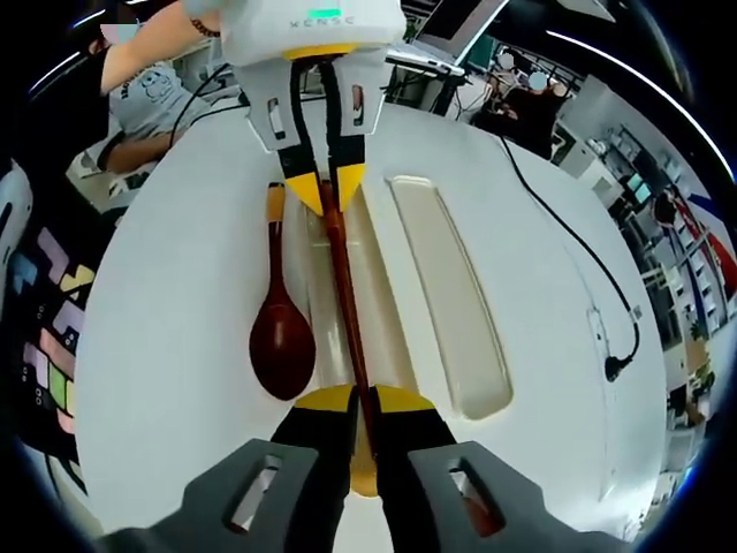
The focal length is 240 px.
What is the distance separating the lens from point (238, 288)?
0.513 ft

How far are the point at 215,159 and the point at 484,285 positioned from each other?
31.6 cm

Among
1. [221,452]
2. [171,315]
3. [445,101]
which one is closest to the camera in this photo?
[221,452]

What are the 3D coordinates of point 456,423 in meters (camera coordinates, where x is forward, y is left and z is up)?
(0.136, -0.063, -0.102)

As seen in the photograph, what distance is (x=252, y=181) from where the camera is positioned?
0.212 metres

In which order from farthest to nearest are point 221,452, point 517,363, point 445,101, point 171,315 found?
1. point 445,101
2. point 517,363
3. point 171,315
4. point 221,452

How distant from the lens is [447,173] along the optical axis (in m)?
0.282

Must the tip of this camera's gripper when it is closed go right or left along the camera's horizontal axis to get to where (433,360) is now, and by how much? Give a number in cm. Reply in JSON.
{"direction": "right", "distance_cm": 3.6}

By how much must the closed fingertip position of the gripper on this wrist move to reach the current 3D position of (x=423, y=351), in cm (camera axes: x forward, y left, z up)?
(3.2, -2.9, 0.2)

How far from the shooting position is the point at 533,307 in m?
0.201

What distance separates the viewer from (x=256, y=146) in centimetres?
24.3

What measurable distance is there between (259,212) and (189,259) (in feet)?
0.242

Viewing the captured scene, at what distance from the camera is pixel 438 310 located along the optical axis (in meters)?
0.177

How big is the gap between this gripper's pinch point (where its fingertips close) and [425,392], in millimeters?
41

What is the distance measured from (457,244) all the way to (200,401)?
0.799ft

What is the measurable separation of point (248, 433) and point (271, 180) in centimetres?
21.9

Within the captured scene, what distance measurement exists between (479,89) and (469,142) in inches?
56.87

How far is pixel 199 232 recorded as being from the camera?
17.2 cm

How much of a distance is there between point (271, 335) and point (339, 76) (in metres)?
0.157

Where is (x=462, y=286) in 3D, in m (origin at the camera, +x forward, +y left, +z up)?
(0.194, -0.082, -0.009)

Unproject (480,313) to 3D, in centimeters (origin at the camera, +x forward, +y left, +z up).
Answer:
(18.3, -9.6, -3.2)

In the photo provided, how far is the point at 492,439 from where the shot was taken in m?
0.132

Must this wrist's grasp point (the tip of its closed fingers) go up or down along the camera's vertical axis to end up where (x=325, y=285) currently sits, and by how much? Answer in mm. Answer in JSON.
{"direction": "up", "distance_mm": 49}

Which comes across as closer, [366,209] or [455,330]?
[455,330]

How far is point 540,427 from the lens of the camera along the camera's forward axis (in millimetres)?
138

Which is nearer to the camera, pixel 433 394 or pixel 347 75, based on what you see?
pixel 347 75

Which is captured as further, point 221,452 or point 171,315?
point 171,315
